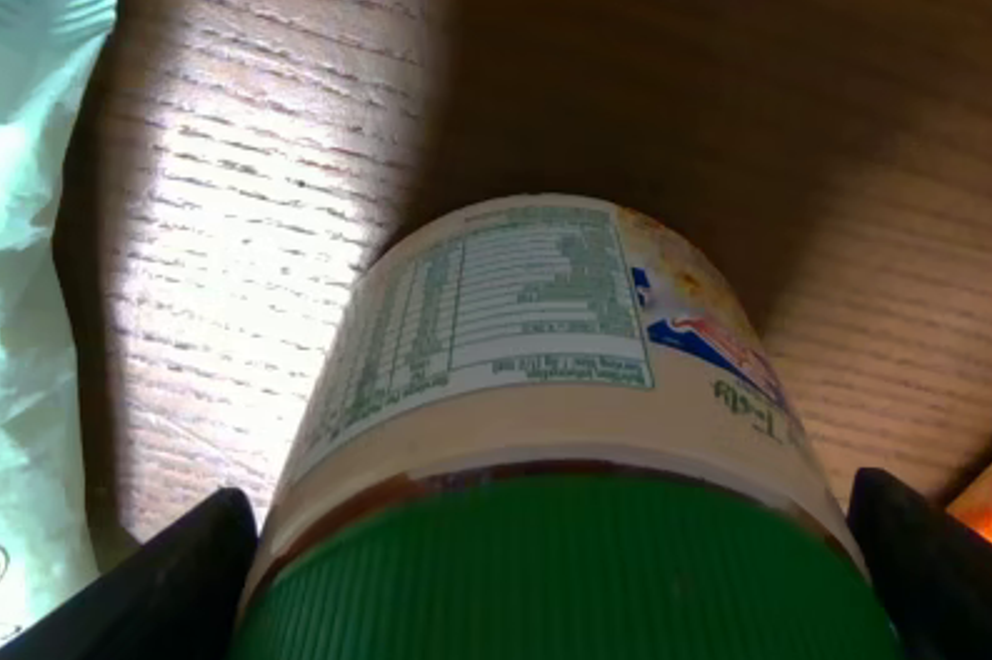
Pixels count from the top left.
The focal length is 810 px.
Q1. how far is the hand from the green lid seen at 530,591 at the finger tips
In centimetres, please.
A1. Around 3.5 centimetres.

